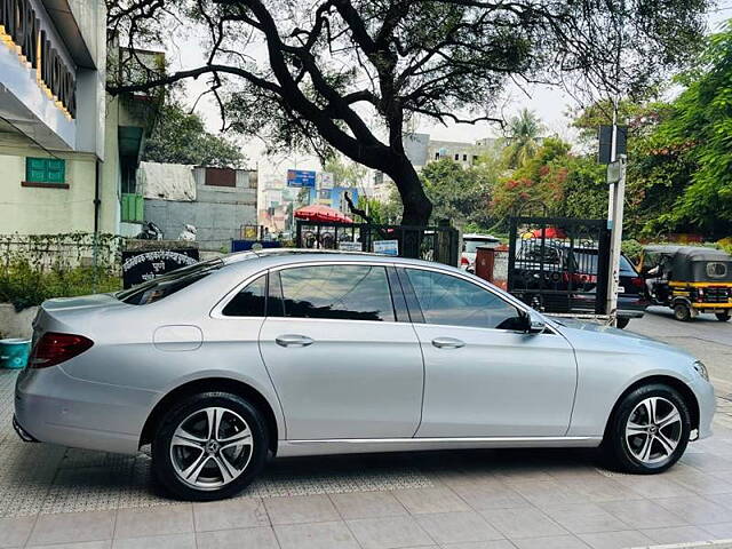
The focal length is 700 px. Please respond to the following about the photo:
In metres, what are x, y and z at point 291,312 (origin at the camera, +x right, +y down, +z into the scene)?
(-0.49, 0.25, 4.57)

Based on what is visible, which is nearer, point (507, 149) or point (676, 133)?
point (676, 133)

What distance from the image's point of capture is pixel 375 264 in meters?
4.91

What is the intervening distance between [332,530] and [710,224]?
2995 cm

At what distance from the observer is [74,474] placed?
185 inches

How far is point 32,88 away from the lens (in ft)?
22.9

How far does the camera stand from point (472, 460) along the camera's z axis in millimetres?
5414

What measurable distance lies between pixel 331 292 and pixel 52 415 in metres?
1.86

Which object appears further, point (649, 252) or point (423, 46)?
point (649, 252)

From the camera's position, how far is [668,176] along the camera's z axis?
31297 mm

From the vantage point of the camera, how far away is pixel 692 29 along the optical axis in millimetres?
11359

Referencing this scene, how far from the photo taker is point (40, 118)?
7312 mm

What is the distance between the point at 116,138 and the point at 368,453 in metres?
13.2

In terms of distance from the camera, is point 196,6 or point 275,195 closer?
point 196,6

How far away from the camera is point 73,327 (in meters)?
4.18

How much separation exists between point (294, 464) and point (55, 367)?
185cm

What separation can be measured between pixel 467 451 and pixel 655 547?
6.23 ft

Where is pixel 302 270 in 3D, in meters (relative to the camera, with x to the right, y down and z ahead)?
(-0.43, -0.03, 4.71)

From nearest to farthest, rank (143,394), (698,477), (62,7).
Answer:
(143,394) < (698,477) < (62,7)

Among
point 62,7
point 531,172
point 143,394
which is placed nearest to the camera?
point 143,394

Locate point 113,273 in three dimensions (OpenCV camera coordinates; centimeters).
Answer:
(-372, -1, 1027)

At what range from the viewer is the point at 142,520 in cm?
400

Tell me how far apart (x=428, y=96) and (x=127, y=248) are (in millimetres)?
6497
